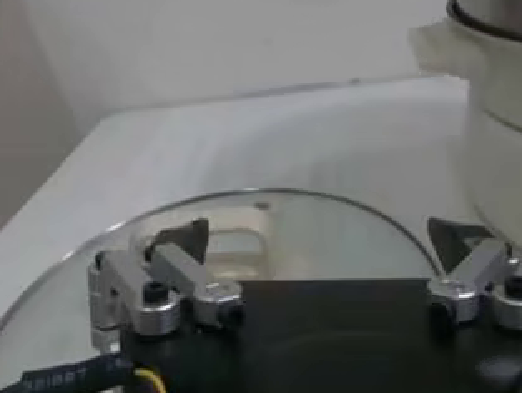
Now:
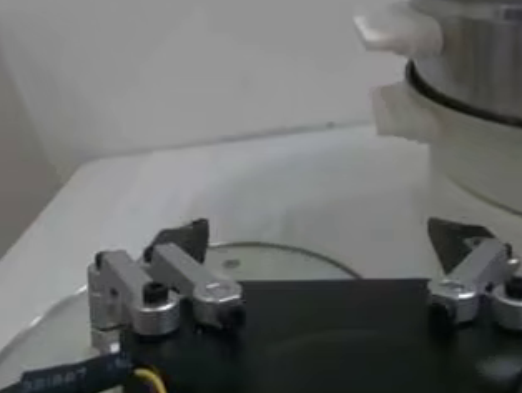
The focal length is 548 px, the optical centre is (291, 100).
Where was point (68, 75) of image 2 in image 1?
[91, 26]
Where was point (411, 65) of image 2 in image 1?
[454, 2]
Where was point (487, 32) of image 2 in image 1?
out of view
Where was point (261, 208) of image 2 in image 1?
[288, 158]
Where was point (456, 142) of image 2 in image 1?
[505, 74]
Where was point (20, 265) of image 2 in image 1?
[45, 208]
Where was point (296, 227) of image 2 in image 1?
[325, 175]
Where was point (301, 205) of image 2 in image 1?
[329, 155]
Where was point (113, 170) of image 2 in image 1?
[136, 122]
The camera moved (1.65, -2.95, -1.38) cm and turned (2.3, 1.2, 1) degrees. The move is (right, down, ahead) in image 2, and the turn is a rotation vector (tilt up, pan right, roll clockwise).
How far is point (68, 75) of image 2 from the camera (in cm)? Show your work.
In image 1: (91, 26)
Lens distortion: small
Corrected for the turn = (91, 26) rotated by (-2.3, -1.2, -1) degrees = (78, 51)
Shift in y = 51 - 75 = -24 px
Pixels from centre = 51 - 100 = -49 px
Depth = (focal length · move down - pixels from centre · move ahead) / shift = (548 · (-2.95) - (-49) · (-1.38)) / (-24) = (-1616.6 - 67.62) / (-24) = -1684.22 / (-24) = 70.2 cm
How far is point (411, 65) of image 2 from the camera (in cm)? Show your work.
In image 1: (454, 2)
Lens distortion: small
Corrected for the turn = (454, 2) rotated by (-2.3, -1.2, -1) degrees = (439, 22)
Shift in y = 22 - 65 = -43 px
Pixels from centre = 22 - 100 = -78 px
Depth = (focal length · move down - pixels from centre · move ahead) / shift = (548 · (-2.95) - (-78) · (-1.38)) / (-43) = (-1616.6 - 107.64) / (-43) = -1724.24 / (-43) = 40.1 cm
